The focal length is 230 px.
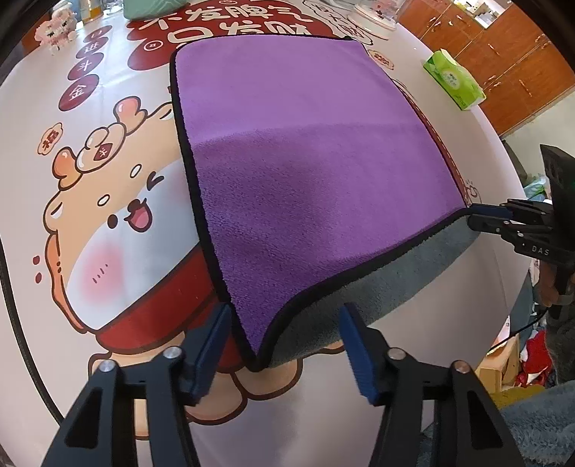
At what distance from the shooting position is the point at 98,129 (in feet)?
0.456

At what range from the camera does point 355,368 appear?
0.082 m

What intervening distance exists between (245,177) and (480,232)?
268 millimetres

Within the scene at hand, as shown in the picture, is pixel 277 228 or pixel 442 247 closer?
pixel 277 228

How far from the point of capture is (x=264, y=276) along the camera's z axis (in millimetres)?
141

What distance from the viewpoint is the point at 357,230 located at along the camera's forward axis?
16.9 cm

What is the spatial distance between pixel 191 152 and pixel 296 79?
0.135 metres

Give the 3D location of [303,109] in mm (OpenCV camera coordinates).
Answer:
(15, -113, 191)

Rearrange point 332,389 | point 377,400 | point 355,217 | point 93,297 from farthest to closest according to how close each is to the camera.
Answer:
point 355,217, point 332,389, point 93,297, point 377,400

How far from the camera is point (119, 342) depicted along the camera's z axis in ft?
0.353

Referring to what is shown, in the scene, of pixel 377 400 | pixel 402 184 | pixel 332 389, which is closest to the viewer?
pixel 377 400

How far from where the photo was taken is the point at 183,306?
5.00 inches

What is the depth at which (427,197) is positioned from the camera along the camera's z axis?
207 millimetres

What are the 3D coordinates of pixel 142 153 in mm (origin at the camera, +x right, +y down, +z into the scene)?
(-108, -62, 145)

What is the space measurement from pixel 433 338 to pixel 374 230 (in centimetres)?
11.8

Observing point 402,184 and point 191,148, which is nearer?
point 191,148

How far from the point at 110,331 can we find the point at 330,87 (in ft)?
0.951

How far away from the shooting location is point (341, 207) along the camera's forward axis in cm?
17.1

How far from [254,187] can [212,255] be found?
0.054 metres

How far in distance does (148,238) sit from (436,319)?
24.4 centimetres

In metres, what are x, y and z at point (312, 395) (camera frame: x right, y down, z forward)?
(0.018, 0.109, 0.131)

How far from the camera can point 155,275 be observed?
0.127 meters

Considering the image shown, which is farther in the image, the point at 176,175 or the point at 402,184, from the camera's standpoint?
the point at 402,184
